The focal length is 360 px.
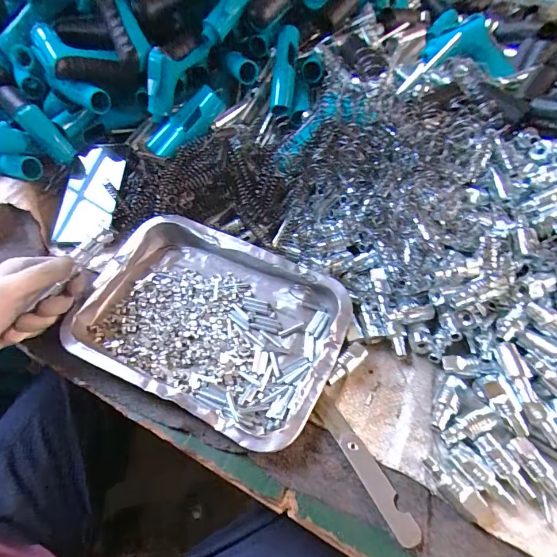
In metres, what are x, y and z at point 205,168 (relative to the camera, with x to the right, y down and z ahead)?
(-0.089, -0.132, 0.439)

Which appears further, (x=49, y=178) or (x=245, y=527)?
(x=49, y=178)

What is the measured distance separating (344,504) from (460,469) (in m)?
0.10

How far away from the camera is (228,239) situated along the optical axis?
1.346ft

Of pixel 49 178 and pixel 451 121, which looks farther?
pixel 49 178

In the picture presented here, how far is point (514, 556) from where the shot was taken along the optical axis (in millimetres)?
275

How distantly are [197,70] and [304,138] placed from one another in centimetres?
21.2

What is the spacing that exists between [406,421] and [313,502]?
10.8 cm

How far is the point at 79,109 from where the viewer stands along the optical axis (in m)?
0.50

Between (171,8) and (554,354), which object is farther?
(171,8)

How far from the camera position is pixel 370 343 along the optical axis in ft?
1.25

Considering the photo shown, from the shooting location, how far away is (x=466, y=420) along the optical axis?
0.32 metres

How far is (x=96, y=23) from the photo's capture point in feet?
1.57

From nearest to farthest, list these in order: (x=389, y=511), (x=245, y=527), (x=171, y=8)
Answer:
(x=389, y=511), (x=245, y=527), (x=171, y=8)

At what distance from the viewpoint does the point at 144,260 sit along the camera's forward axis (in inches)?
16.62

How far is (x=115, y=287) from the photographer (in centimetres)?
39.9

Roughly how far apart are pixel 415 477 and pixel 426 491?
0.01 m

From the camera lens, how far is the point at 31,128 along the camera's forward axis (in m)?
0.48

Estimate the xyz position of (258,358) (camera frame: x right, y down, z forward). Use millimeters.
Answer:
(-20, 80, 365)

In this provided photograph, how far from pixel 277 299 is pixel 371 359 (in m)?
0.12

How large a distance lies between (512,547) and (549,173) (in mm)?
336

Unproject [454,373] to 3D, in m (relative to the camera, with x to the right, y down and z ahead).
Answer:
(0.170, 0.092, 0.353)

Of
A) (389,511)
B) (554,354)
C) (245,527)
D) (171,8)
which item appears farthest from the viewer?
(171,8)
